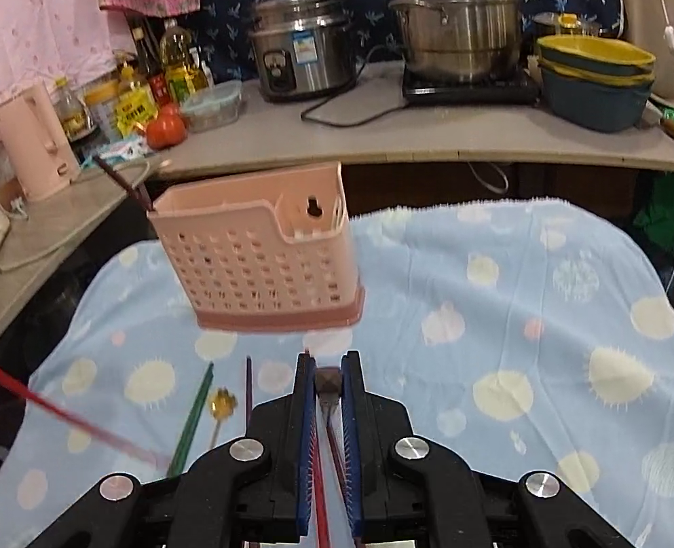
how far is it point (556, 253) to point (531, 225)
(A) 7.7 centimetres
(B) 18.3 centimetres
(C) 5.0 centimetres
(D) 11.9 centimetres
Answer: (C)
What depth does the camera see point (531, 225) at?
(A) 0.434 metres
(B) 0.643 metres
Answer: (A)
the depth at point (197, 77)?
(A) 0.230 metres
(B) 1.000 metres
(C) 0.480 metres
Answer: (B)
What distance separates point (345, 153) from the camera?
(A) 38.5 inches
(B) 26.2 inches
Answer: (B)
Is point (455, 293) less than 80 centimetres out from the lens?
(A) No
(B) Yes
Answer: (B)
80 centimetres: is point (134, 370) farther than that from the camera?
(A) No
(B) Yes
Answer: (A)
